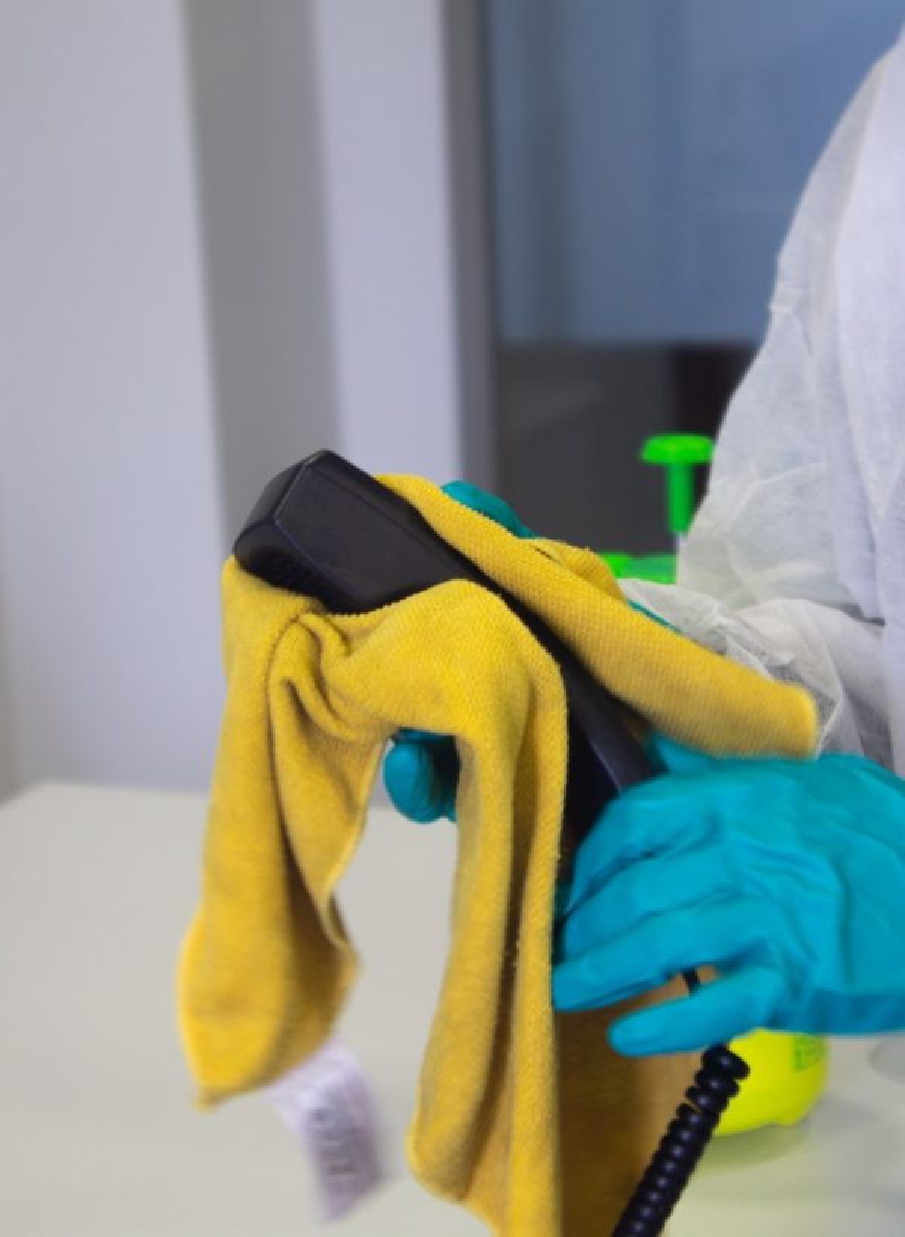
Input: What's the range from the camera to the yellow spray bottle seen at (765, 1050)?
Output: Depth: 968 millimeters.
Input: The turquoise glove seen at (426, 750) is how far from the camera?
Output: About 803 millimeters from the camera.
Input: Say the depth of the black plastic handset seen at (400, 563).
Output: Its depth is about 788 millimeters.
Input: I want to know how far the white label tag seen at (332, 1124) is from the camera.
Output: Close to 808 millimeters.
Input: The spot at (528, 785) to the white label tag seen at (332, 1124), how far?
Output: The distance is about 138 millimeters.
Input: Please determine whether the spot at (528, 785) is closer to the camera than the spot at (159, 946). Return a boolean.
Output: true
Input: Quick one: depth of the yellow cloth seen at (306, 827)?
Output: Depth: 761 millimeters.
